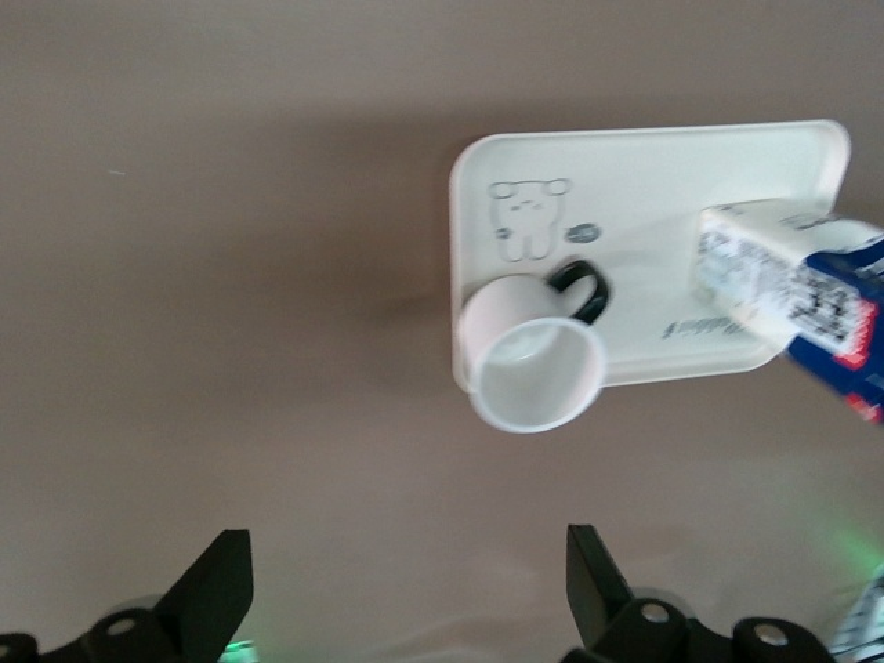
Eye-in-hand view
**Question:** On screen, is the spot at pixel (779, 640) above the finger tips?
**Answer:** No.

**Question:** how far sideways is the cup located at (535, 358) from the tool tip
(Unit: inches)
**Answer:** 3.4 inches to the right.

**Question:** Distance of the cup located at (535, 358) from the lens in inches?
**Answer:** About 18.1 inches.

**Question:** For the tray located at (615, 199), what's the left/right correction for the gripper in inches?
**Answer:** 5.4 inches to the right.

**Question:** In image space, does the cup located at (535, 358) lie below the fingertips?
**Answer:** No.

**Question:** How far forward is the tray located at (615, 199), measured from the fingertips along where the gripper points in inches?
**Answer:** About 9.9 inches.

